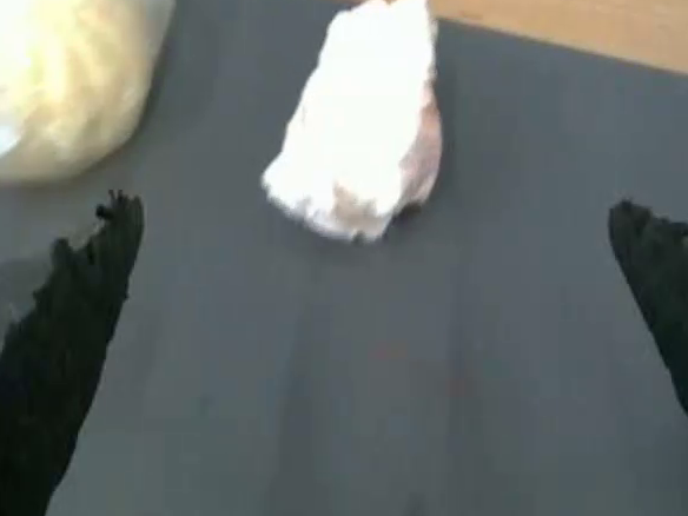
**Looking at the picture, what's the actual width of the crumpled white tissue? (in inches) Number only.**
2.1

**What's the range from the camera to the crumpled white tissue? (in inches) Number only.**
8.2

